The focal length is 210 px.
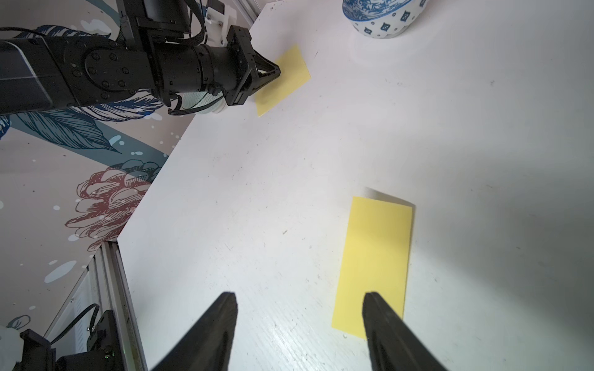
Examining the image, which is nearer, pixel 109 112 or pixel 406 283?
pixel 406 283

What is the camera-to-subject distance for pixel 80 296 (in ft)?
1.676

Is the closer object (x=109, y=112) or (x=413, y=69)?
(x=413, y=69)

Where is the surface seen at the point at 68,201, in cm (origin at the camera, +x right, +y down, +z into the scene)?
(-54.0, 3.9, 48.8)

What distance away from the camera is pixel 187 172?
1.520ft

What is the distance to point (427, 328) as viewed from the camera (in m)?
0.174

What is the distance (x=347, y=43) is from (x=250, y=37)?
159 millimetres

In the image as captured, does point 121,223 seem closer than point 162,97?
No

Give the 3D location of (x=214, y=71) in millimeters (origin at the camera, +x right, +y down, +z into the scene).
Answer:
(-119, -148, 296)

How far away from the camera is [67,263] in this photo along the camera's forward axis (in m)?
0.528

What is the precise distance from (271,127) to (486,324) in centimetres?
34.5

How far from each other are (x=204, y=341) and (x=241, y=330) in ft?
0.761

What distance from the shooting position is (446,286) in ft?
0.582

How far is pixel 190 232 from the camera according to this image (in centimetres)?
38.2

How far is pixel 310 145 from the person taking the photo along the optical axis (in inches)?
12.19

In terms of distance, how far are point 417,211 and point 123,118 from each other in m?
0.647

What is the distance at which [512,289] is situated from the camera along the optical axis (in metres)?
0.158

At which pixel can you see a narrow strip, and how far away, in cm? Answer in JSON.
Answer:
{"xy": [376, 256], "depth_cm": 20.2}
